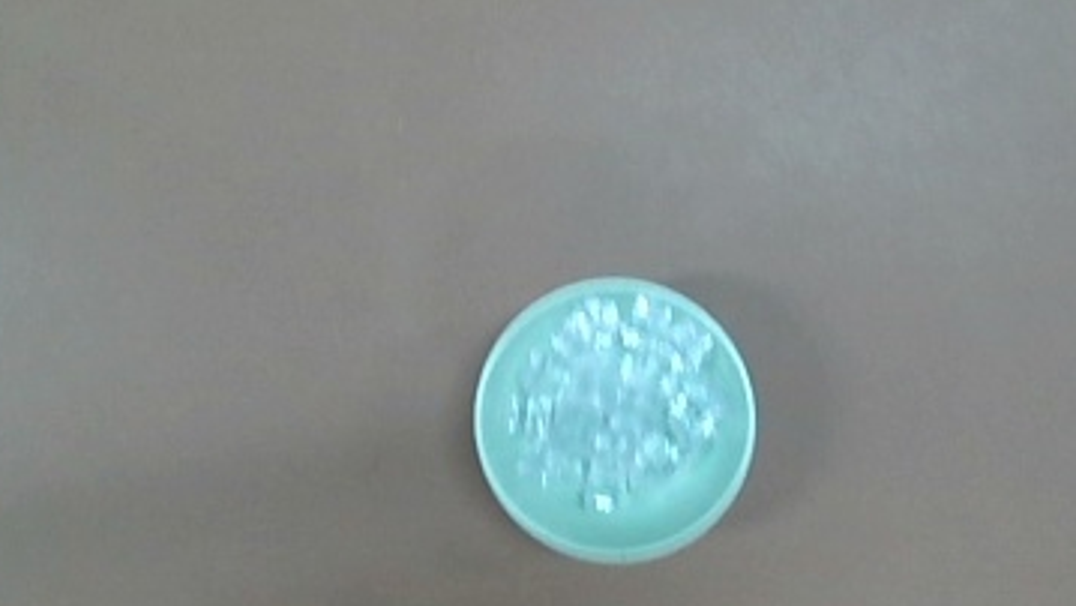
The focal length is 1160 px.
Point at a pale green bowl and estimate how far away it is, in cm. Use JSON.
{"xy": [657, 520], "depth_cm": 58.7}
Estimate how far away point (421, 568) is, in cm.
62.7
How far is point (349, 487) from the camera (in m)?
0.62
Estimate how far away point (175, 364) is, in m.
0.61
